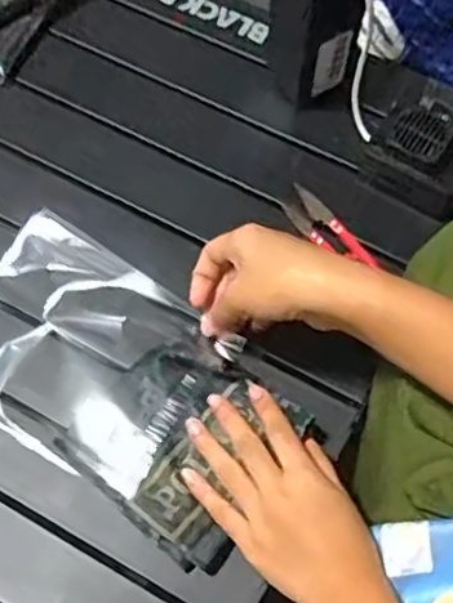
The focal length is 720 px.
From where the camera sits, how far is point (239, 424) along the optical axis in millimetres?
462

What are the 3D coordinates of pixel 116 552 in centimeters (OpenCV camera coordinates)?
(-7.1, 16.2, 44.5)

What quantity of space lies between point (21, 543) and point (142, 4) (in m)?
0.47

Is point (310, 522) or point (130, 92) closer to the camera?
point (310, 522)

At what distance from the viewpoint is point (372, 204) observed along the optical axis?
577 millimetres

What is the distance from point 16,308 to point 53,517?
0.16m

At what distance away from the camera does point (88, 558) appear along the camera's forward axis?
1.450 ft

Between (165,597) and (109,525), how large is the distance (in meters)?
0.06

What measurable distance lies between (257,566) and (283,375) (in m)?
0.14

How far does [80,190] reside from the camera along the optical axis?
22.87 inches

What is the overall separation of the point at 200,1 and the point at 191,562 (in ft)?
1.58

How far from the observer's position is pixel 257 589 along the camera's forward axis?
0.43 metres

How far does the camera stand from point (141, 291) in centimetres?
51.6

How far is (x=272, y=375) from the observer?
0.50 meters

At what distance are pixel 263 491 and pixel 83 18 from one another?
1.485 ft

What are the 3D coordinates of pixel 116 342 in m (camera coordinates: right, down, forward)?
(-0.077, 0.030, 0.507)

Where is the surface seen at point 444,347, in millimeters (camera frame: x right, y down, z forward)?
(117, 26, 392)

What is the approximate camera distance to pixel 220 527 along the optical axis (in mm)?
436

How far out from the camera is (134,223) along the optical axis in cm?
56.3

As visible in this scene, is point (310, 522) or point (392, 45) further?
point (392, 45)
